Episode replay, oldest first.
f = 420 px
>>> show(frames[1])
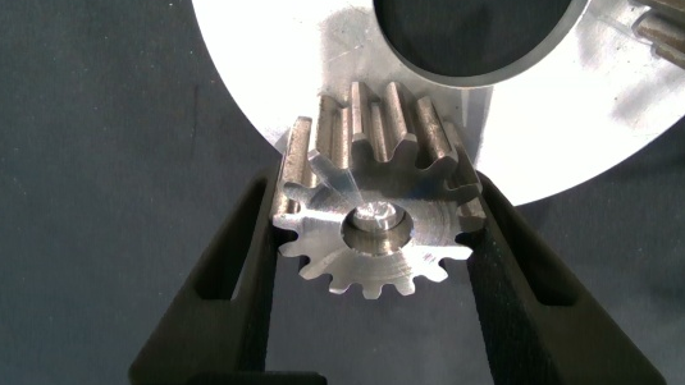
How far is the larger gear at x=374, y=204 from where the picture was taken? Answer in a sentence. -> Its depth is about 10.5 cm.
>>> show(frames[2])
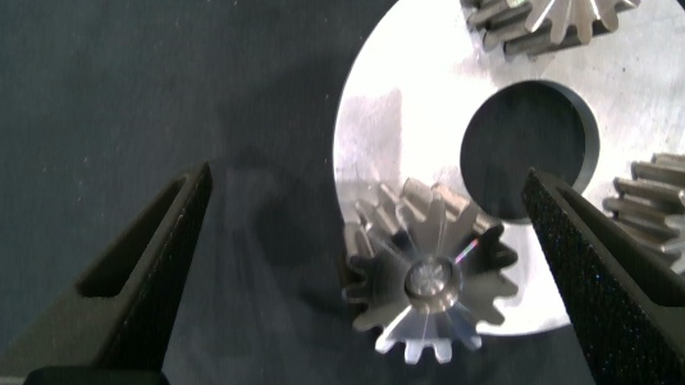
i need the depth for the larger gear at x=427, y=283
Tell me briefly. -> 11.6 cm.
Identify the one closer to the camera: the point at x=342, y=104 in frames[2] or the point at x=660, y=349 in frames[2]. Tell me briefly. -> The point at x=660, y=349 in frames[2].
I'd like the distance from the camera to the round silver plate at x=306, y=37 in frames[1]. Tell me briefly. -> Depth: 10.6 cm.
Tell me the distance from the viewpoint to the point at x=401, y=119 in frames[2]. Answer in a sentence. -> It's roughly 14.4 cm from the lens.
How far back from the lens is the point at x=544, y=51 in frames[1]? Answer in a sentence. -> I'd say 10.9 cm.
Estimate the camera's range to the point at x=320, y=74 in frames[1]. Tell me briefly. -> 11.1 cm, roughly.
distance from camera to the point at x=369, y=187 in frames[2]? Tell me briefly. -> Looks like 14.7 cm.
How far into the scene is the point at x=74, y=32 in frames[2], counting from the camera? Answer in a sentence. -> Its depth is about 13.2 cm.
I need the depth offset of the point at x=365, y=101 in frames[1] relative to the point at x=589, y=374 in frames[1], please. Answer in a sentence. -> Depth difference is 4.1 cm.
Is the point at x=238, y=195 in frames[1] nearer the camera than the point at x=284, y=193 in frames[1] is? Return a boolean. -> False
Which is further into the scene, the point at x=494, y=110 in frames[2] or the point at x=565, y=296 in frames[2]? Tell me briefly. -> Probably the point at x=494, y=110 in frames[2].
